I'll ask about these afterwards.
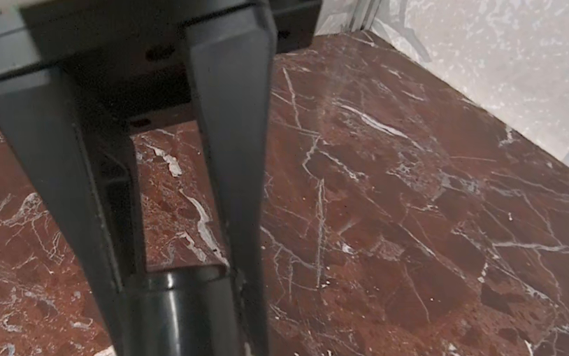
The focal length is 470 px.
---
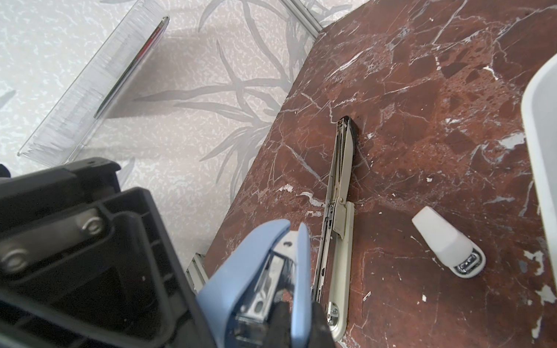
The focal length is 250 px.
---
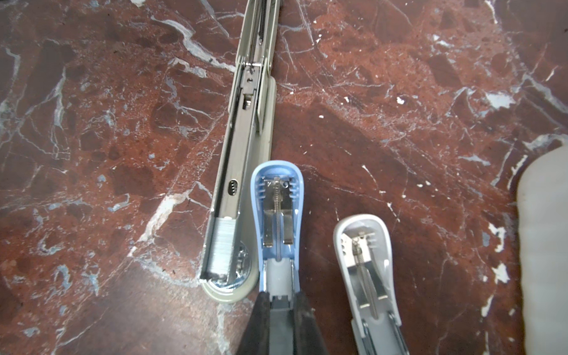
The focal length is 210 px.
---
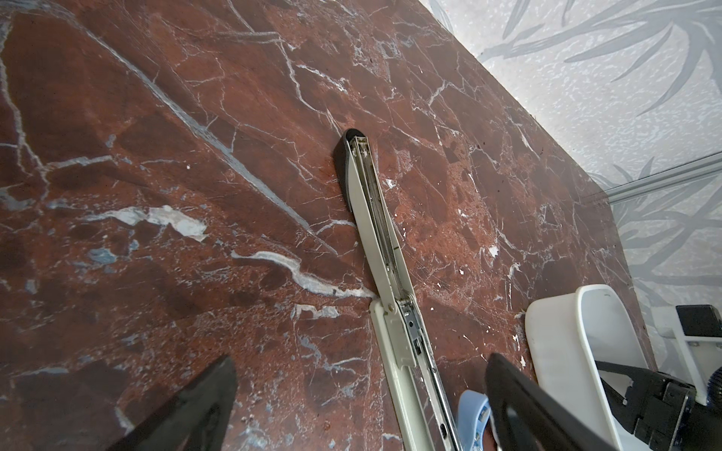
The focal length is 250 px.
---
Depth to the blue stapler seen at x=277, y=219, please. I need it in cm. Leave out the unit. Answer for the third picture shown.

11.9

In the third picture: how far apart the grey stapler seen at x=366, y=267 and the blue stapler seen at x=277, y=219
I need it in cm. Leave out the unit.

5.5

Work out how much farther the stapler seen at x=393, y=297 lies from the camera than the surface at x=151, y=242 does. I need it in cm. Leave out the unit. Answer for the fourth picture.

4.6

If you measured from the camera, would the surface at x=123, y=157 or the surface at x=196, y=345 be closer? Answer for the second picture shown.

surface at x=196, y=345

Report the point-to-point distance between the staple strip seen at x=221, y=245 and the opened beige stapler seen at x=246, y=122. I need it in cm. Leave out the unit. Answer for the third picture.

7.1

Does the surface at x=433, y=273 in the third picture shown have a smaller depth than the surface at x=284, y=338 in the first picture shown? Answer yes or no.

Yes.

